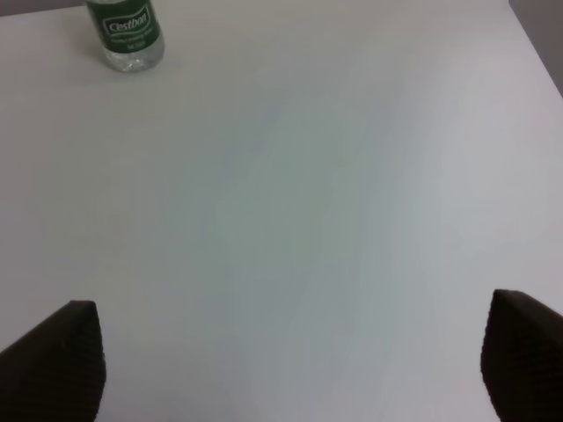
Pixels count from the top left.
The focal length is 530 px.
Tell me the distance between the camera and the spot at column 476, row 270. Report lengths in centimetres. Tell me briefly.

Maybe 36.2 cm.

Tell me the distance between the camera and the bottle at column 127, row 31. Report lengths in centimetres. Tell me briefly.

Maybe 44.5 cm.

Tell me the distance between the camera and the spot at column 449, row 121. Report lengths in centimetres. Tell me briefly.

Maybe 44.5 cm.

Tell me the distance between the camera and the spot at column 225, row 162. Report lengths in centimetres. Tell me briefly.

Maybe 42.3 cm.

